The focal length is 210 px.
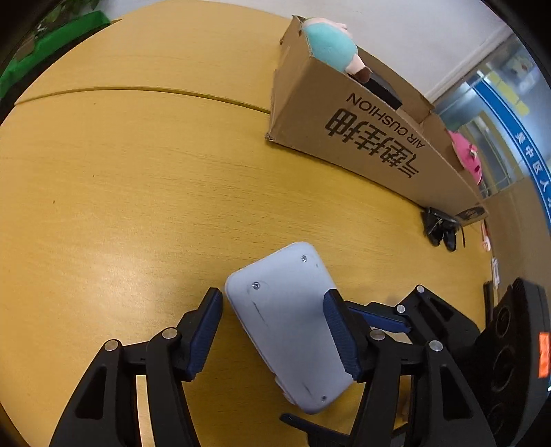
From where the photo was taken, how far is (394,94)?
0.30 metres

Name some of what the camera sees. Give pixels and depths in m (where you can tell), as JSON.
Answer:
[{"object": "yellow wooden table", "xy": [138, 193], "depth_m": 0.123}, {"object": "teal plush toy", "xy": [331, 45]}]

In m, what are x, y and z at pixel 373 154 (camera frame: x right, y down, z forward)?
(0.096, -0.078, 0.174)

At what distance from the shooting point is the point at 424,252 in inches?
8.88

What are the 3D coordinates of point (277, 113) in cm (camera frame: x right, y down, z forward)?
(0.4, -9.9, 15.1)

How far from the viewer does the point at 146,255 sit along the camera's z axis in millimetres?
113

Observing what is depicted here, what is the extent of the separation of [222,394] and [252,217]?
0.403ft

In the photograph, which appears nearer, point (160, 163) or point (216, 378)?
point (216, 378)

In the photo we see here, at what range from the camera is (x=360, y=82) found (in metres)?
0.22

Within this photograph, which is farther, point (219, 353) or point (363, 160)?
point (363, 160)

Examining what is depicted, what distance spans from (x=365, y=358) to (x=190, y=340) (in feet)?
0.22

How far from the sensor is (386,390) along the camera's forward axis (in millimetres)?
45

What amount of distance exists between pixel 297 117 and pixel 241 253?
111 mm

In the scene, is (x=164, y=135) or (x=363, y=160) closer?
(x=164, y=135)

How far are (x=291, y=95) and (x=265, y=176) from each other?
0.223 feet

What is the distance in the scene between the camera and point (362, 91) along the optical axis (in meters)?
0.12

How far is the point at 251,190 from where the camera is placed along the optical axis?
0.511 feet

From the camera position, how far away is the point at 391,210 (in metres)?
0.22
